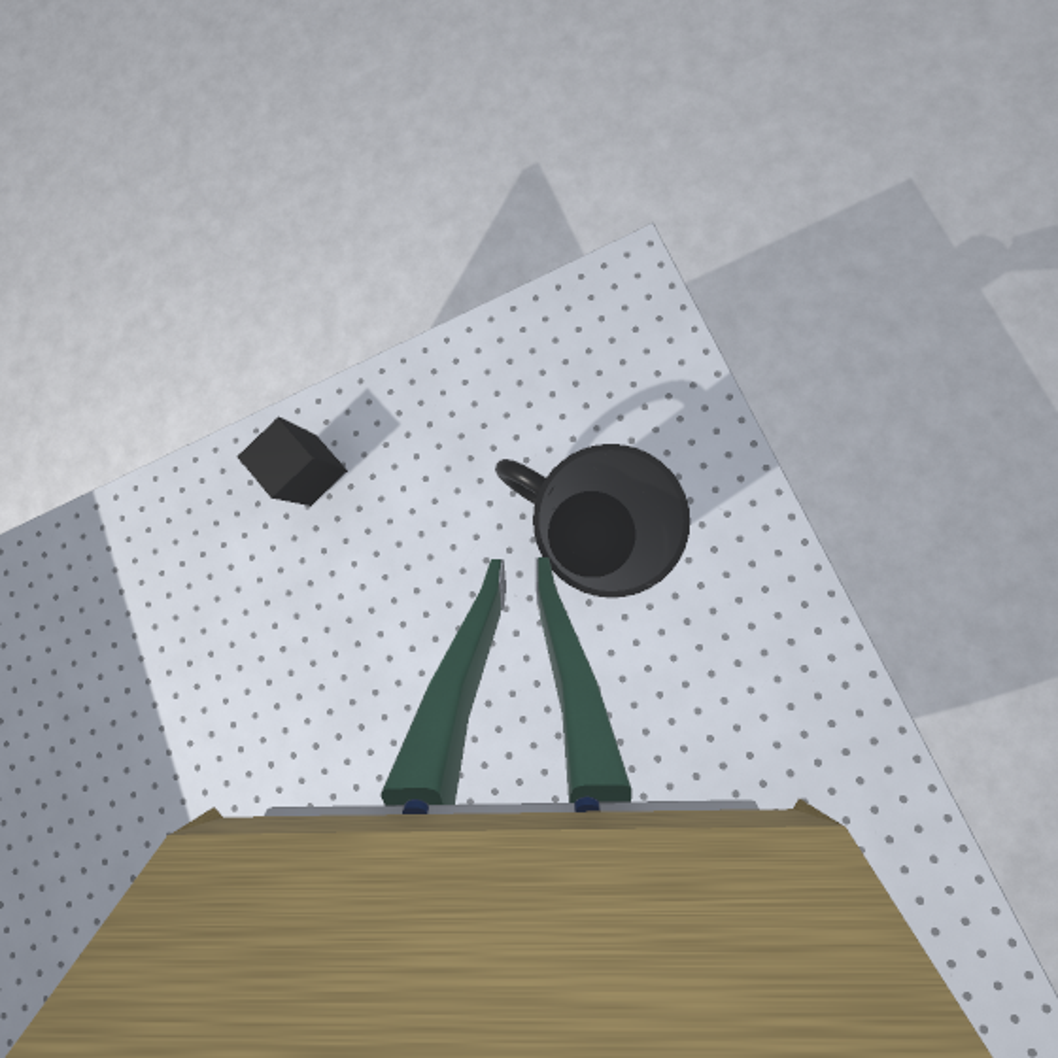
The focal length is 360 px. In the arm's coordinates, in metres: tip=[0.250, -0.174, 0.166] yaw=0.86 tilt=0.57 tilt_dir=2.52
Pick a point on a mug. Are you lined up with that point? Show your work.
Mug: pixel (605, 518)
Where the gripper would land: (537, 566)
Offset right in the image ≈ 0.054 m
Offset up in the image ≈ 0.034 m
Image right, in the arm's axes = (cos(yaw), sin(yaw)) = (cos(0.86), sin(0.86)) = (0.652, 0.758)
Image up, in the arm's axes = (-sin(yaw), cos(yaw)) = (-0.758, 0.652)
Move = offset right × image right + offset up × image up = 0.054 × (0.652, 0.758) + 0.034 × (-0.758, 0.652) = (0.009, 0.063) m
Target = tip + move = (0.250, -0.174) + (0.009, 0.063) = (0.259, -0.111) m
Distance to move = √(0.009² + 0.063²) = 0.064 m
Lined up (within 0.02 m)? 0.064 ≥ 0.02, so no
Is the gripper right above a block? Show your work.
Block: pixel (291, 463)
Where the gripper would land: (537, 566)
Offset right in the image ≈ -0.169 m
Offset up in the image ≈ 0.080 m
Image right, in the arm's axes = (cos(yaw), sin(yaw)) = (cos(0.86), sin(0.86)) = (0.652, 0.758)
Image up, in the arm's axes = (-sin(yaw), cos(yaw)) = (-0.758, 0.652)
Move = offset right × image right + offset up × image up = -0.169 × (0.652, 0.758) + 0.080 × (-0.758, 0.652) = (-0.171, -0.076) m
Target = tip + move = (0.250, -0.174) + (-0.171, -0.076) = (0.079, -0.250) m
Distance to move = √((-0.171)² + (-0.076)²) = 0.187 m
Lined up (within 0.02 m)? 0.187 ≥ 0.02, so no
